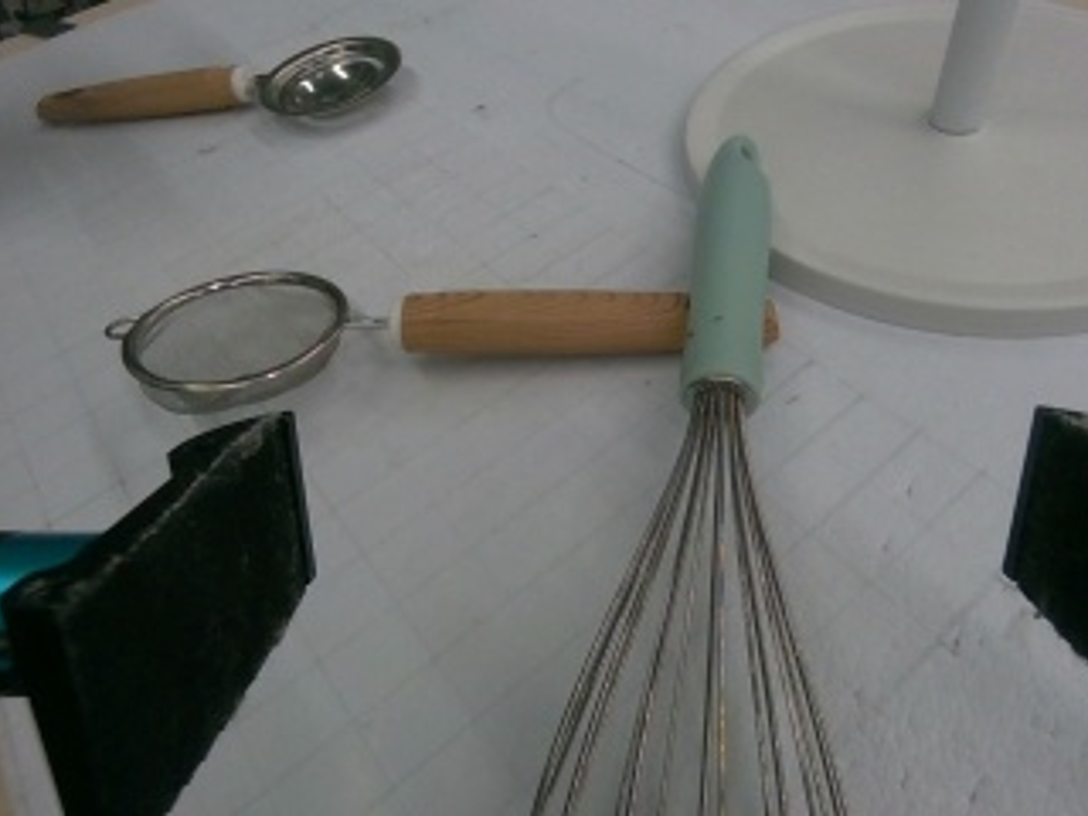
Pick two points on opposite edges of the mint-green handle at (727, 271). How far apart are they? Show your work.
Real size: about 2.1 cm
Opposite edges: (694, 269), (765, 275)
Apparent size = sqrt((765 - 694)^2 + (275 - 269)^2) = 71 px
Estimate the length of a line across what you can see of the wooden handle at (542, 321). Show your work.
Real size: about 1.8 cm
Opposite edges: (542, 294), (542, 351)
Apparent size = 351 - 294 = 57 px
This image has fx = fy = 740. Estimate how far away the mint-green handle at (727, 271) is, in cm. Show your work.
Depth = focal length * real size / apparent size = 740 * 2.1 / 71 = 21.9 cm
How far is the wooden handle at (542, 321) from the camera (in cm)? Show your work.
Depth = focal length * real size / apparent size = 740 * 1.8 / 57 = 23.4 cm
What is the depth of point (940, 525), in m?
0.193
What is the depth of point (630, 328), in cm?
22.9
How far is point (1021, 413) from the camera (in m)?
0.212
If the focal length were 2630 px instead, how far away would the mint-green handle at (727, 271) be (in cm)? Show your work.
Depth = focal length * real size / apparent size = 2630 * 2.1 / 71 = 77.8 cm
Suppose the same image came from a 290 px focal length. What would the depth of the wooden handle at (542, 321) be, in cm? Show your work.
Depth = focal length * real size / apparent size = 290 * 1.8 / 57 = 9.2 cm
